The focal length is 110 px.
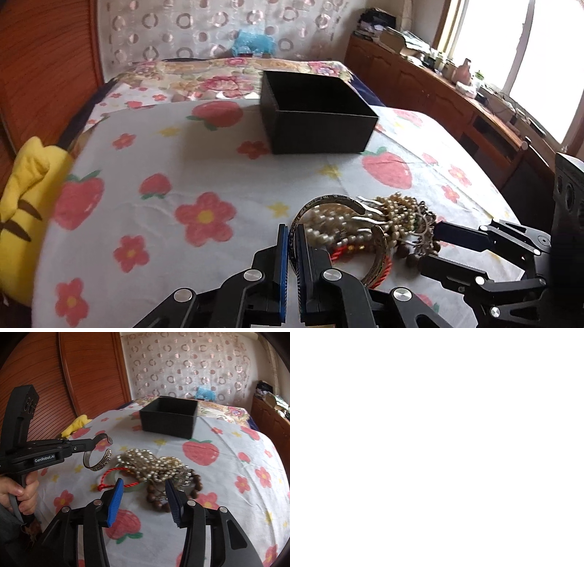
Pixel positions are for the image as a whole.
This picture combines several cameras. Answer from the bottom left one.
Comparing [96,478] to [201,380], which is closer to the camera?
[96,478]

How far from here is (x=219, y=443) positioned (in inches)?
8.34

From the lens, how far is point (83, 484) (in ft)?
0.599

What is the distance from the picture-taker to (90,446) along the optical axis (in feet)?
0.551

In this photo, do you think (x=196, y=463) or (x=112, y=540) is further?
(x=196, y=463)

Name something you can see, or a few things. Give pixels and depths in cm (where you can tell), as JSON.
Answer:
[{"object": "red cord bracelet", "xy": [112, 476]}, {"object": "brown bead bracelet", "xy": [159, 503]}, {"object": "bangle", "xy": [98, 458]}, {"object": "open black box", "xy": [169, 417], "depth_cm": 22.4}]

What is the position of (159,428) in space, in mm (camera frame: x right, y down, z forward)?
(35, -59, 257)

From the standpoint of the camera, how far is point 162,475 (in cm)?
15.3

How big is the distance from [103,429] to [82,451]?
0.199m

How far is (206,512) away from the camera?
6.6 centimetres

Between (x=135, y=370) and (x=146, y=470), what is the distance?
7.712 ft

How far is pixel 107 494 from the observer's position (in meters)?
0.084

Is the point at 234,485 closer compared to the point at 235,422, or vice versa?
the point at 234,485

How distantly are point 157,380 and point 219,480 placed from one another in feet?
7.194

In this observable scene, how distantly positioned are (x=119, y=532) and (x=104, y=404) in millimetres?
1163

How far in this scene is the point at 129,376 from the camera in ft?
6.270

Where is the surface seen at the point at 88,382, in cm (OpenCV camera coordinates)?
(-50.4, -64.6, 75.5)

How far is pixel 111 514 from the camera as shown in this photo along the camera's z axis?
0.213 ft
